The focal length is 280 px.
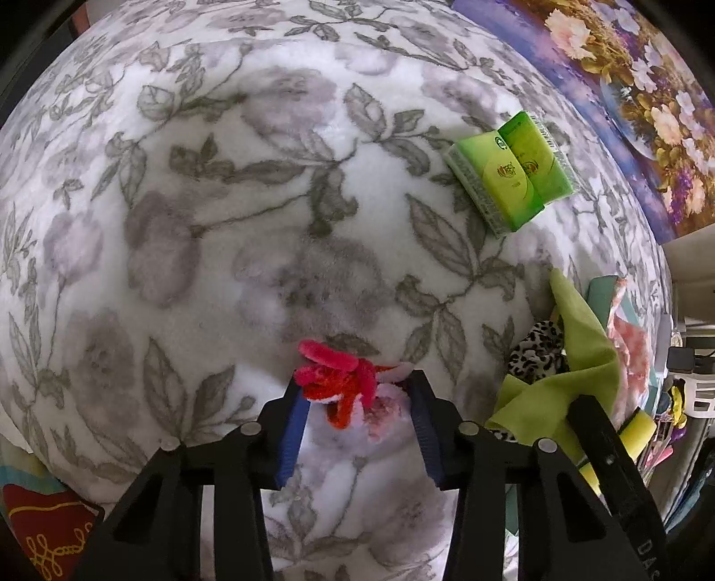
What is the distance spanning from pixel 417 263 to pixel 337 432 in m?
0.098

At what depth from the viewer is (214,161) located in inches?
4.70

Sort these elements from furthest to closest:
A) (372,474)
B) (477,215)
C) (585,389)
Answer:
(477,215), (372,474), (585,389)

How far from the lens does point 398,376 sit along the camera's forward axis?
11.6cm

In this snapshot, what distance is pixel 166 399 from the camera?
10.9cm

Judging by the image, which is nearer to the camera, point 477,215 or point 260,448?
point 260,448

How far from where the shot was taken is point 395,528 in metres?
0.132

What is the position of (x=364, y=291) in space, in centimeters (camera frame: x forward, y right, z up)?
(13.6, 0.4, 0.8)

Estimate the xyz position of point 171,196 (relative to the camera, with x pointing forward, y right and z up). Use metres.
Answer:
(0.113, -0.098, 0.059)

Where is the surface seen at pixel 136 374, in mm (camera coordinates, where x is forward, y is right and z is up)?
(105, -113, -35)

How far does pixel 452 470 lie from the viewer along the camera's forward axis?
6.5 cm

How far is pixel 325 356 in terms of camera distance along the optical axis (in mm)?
108

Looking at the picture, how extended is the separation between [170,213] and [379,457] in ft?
0.560

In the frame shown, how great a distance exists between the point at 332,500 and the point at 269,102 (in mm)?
236

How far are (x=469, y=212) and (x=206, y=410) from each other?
187mm

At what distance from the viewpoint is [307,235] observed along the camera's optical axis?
130 mm

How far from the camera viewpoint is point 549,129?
182 millimetres

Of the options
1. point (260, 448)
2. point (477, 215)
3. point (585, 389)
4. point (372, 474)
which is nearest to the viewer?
point (260, 448)

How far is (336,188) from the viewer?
135 mm

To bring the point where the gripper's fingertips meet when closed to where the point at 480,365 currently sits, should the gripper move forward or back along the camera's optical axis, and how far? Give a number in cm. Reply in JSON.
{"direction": "forward", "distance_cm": 2.0}

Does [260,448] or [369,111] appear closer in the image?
[260,448]

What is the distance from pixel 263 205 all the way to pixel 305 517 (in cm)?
17.1

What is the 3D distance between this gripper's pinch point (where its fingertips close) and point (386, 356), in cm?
2.0

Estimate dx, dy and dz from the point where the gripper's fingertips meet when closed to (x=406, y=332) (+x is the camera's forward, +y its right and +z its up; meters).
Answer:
(0.010, 0.026, 0.022)

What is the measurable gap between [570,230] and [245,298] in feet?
0.853

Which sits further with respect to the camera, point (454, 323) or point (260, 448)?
point (454, 323)

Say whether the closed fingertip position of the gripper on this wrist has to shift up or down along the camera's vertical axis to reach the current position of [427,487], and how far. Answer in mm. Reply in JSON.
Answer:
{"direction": "down", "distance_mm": 77}
